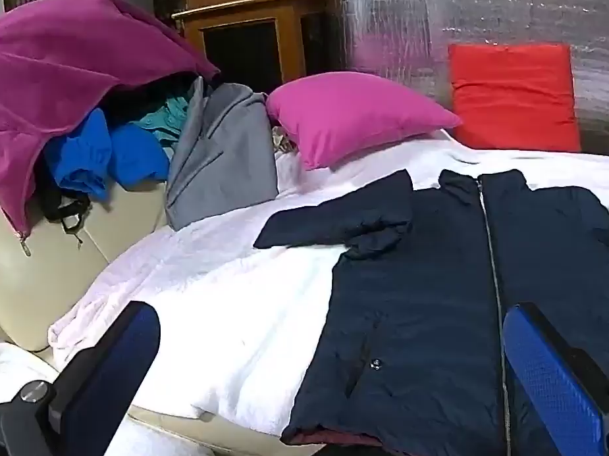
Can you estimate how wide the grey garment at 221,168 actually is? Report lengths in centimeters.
23.2 cm
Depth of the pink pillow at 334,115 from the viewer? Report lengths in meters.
0.851 m
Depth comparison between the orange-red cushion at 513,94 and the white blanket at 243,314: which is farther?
the orange-red cushion
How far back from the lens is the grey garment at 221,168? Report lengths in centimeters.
88.8 cm
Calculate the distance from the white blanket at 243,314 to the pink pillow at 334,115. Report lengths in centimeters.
47.1 cm
